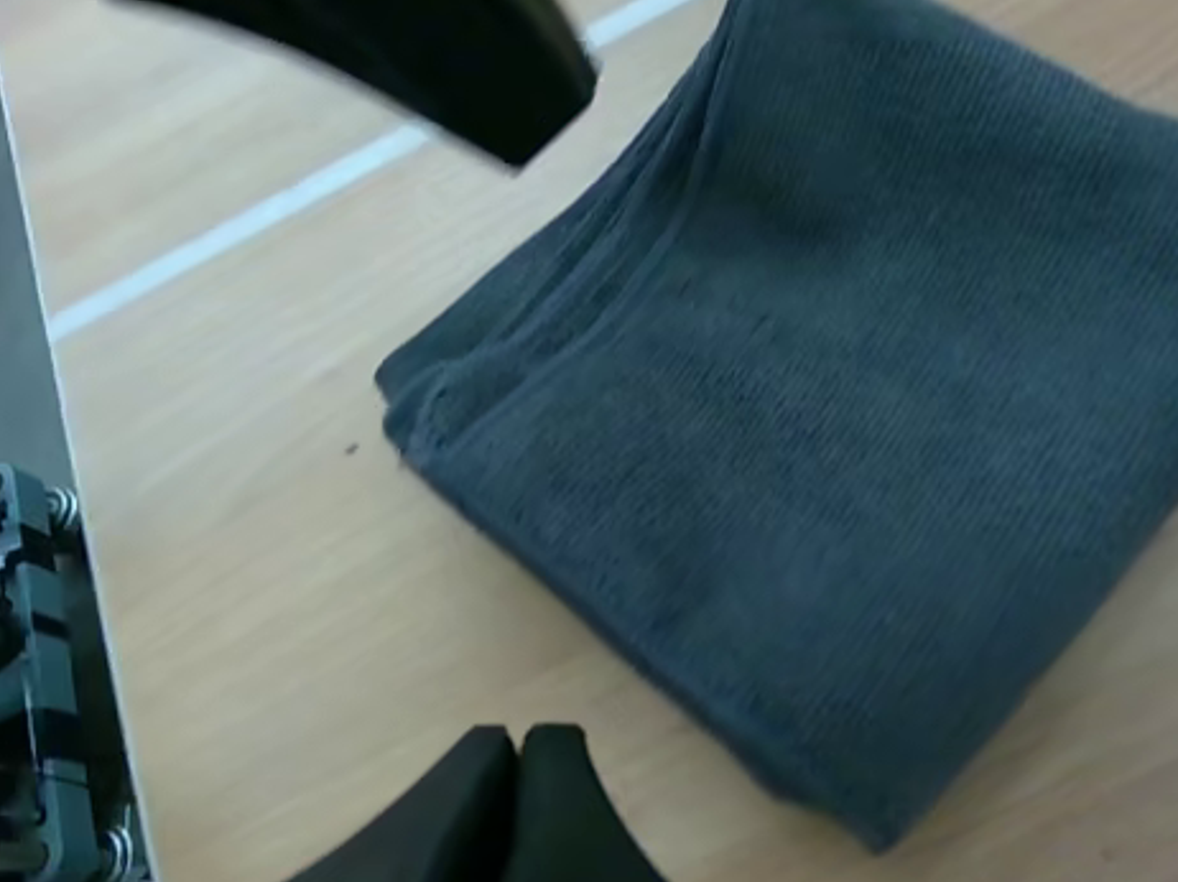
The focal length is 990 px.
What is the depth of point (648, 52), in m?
0.33
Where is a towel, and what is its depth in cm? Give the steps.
Pixel: (908, 365)
Edge pixels: (609, 638), (1090, 86)
Apparent size = √((1090 - 609)² + (638 - 86)²) = 732 px
Actual size ≈ 17.1 cm
Distance from the camera = focal length × actual size / apparent size = 990 × 17.1 / 732 = 23.1 cm
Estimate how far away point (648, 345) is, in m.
0.26
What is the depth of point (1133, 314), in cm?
23.0
